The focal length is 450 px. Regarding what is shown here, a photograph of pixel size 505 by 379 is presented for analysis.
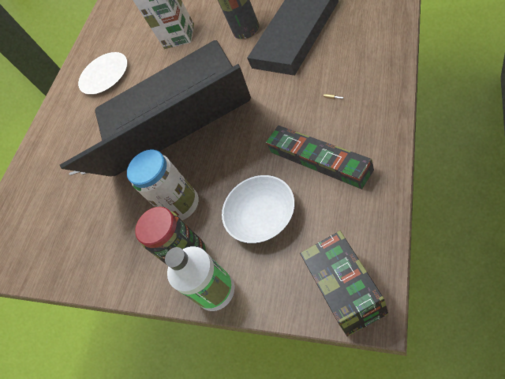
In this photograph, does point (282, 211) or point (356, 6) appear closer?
point (282, 211)

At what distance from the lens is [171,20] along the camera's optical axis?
1.06 meters

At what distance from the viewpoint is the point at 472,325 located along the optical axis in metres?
1.23

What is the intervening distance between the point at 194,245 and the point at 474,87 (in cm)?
133.3

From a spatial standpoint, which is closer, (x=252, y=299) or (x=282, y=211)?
(x=252, y=299)

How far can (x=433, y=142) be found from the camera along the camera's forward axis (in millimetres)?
1556

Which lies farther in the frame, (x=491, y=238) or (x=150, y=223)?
(x=491, y=238)

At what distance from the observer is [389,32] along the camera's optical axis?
2.996ft

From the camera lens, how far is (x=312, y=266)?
0.63m

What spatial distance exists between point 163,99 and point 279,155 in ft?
1.12

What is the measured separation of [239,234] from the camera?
767 millimetres

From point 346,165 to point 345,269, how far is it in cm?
20.0

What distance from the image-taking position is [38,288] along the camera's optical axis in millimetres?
875

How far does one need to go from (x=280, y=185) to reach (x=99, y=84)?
2.083ft

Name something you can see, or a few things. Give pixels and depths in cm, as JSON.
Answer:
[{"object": "bottle", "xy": [199, 278], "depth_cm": 64.3}, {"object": "plate", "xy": [102, 73], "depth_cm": 116.9}]

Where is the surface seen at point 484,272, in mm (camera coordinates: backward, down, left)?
(-1289, 240, -669)

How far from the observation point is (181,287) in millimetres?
646

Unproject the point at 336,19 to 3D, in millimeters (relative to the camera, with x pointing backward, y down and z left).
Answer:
(-985, -375, -185)
